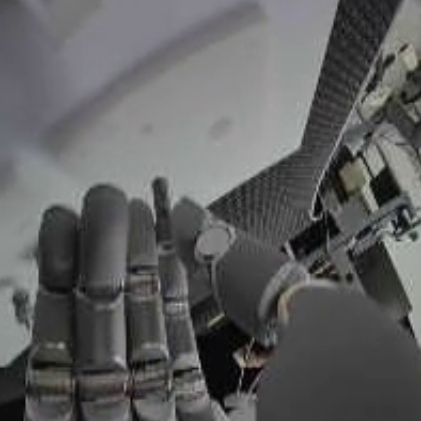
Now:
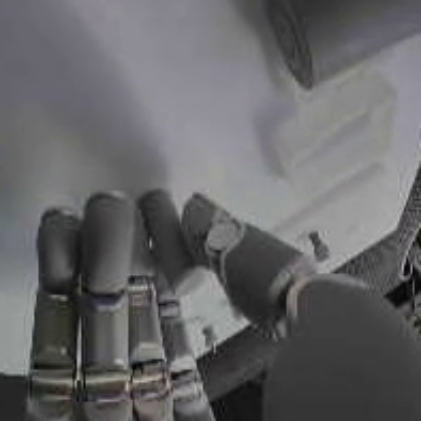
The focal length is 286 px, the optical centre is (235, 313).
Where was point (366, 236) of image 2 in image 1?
[255, 153]
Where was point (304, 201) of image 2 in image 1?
[112, 70]
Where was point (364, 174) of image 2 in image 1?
[228, 25]
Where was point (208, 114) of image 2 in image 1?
out of view
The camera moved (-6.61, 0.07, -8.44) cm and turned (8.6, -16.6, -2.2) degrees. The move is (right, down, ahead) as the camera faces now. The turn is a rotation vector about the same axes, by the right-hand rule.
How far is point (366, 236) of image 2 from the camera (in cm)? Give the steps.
Same point in image 1: (255, 153)
Lens distortion: too large to triangulate
Estimated depth ≈ 30.6 cm
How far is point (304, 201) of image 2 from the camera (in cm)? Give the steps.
Same point in image 1: (112, 70)
Lens distortion: too large to triangulate
Estimated depth ≈ 19.8 cm
